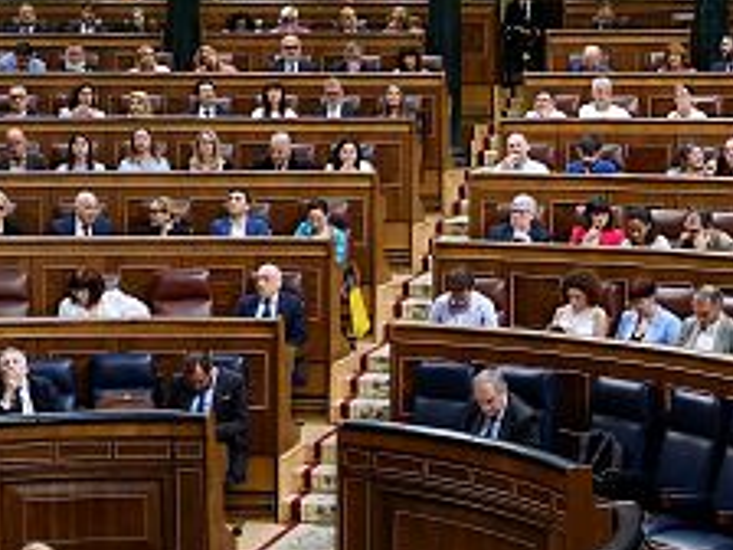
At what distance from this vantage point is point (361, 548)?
27.9ft

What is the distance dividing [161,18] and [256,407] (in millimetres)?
9178

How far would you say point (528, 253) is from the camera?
33.6ft

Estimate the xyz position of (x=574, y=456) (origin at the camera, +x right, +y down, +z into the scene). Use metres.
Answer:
(0.92, 0.80, 8.66)

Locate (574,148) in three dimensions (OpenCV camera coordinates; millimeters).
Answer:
(1313, -794, 12406)

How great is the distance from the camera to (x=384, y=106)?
14.5 meters

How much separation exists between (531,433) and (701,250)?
1819 millimetres

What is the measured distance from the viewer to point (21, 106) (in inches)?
557

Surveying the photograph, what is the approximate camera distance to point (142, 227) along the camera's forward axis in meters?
11.9

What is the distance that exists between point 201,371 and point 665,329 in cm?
219

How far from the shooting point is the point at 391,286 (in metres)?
12.8

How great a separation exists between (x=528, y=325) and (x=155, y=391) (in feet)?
6.75

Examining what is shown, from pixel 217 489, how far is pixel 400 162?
16.7 ft

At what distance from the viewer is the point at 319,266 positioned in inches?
416

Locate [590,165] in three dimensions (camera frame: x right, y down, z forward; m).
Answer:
(1.36, -0.66, 11.88)

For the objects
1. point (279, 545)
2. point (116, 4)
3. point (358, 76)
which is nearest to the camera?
point (279, 545)

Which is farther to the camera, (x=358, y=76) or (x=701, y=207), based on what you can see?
(x=358, y=76)

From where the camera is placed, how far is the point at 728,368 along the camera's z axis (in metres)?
8.12

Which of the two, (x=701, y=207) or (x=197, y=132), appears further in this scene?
(x=197, y=132)

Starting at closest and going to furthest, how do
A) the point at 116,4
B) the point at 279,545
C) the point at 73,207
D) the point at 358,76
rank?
the point at 279,545 < the point at 73,207 < the point at 358,76 < the point at 116,4

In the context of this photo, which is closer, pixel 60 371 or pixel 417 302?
pixel 60 371

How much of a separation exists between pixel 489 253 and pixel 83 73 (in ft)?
19.5

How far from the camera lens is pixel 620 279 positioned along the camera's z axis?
996cm
